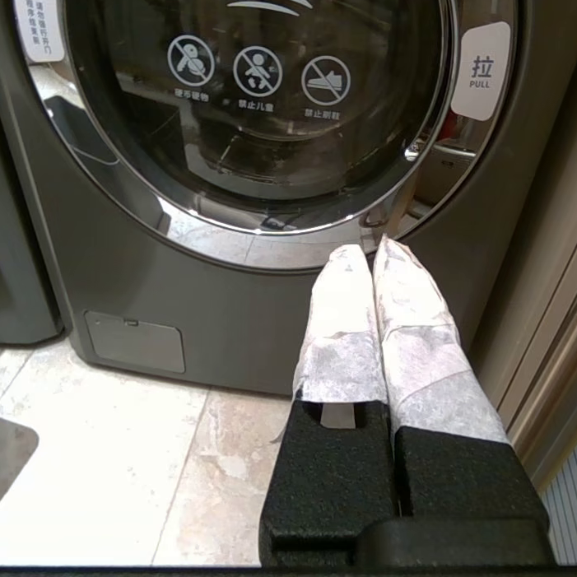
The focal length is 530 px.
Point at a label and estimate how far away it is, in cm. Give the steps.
Location: (486, 40)
Edges: (474, 118), (489, 25)
Size in the image = sqrt((489 - 474)**2 + (118 - 25)**2) = 94 px
Actual size ~ 9.5 cm
Depth = focal length * actual size / size in the image = 530 * 9.5 / 94 = 53.6 cm
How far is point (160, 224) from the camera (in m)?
0.706
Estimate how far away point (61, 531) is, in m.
0.721
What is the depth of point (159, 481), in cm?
79.1
